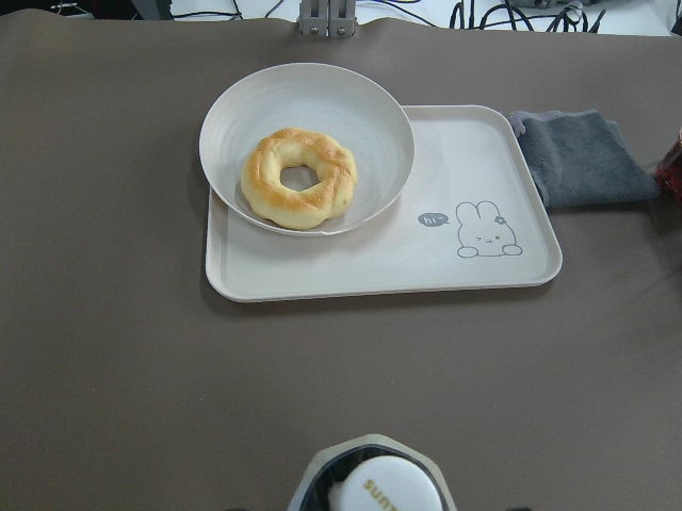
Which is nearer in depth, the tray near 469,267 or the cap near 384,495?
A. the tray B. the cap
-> B
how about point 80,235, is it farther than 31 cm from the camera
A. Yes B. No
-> A
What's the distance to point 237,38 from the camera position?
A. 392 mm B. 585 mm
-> B
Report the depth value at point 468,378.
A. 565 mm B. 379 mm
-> B
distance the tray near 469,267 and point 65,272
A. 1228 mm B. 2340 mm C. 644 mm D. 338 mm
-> D
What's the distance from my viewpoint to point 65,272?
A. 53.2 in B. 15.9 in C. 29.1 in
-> B
